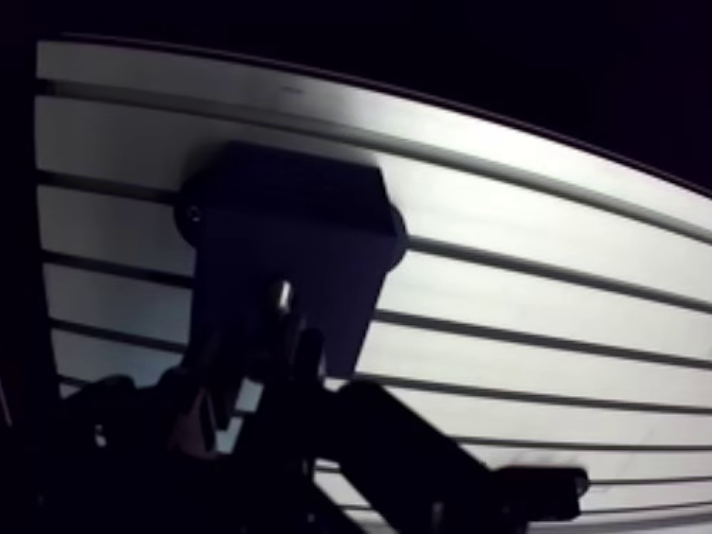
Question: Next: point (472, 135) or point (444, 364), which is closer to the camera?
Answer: point (472, 135)

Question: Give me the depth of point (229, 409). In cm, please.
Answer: 15.0

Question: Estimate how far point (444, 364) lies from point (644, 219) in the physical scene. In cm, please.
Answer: 15.4

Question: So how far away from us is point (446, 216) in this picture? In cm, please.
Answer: 28.0

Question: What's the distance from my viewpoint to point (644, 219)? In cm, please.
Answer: 29.1

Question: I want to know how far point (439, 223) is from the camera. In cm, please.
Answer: 28.2

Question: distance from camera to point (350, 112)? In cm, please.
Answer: 24.8

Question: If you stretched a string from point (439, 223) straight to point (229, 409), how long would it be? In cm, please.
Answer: 16.7

